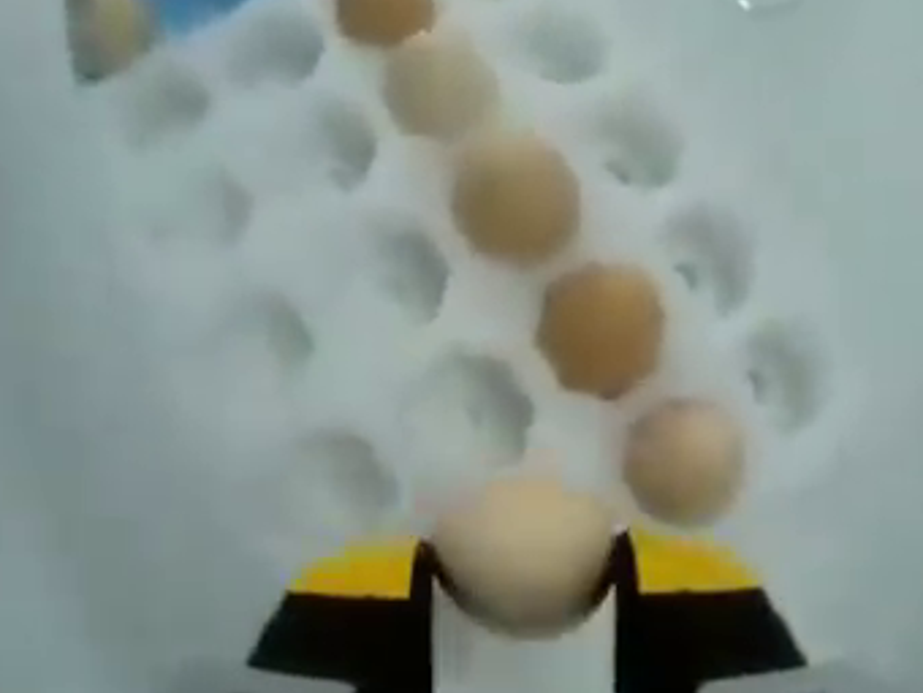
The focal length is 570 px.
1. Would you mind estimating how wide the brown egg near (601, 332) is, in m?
The brown egg near (601, 332): about 0.039 metres.
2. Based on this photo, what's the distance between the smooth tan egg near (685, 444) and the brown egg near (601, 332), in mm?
Approximately 43 millimetres.
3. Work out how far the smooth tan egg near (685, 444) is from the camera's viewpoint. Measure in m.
Depth: 0.161 metres.
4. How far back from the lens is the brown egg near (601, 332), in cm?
I'd estimate 17.0 centimetres.
